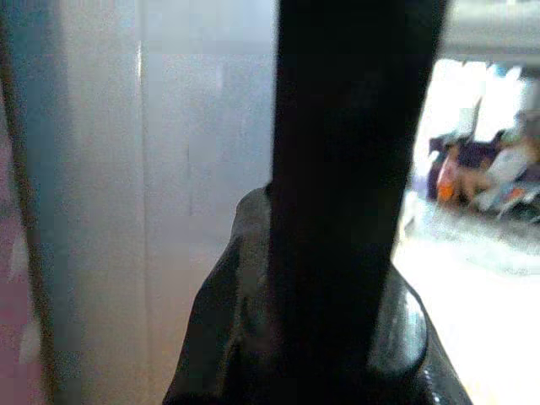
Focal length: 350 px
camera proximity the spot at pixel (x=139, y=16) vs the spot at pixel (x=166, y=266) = The spot at pixel (x=139, y=16)
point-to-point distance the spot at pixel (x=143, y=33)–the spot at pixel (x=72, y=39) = 9 cm
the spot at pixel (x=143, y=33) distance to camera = 41 cm
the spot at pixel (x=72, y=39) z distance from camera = 42 cm
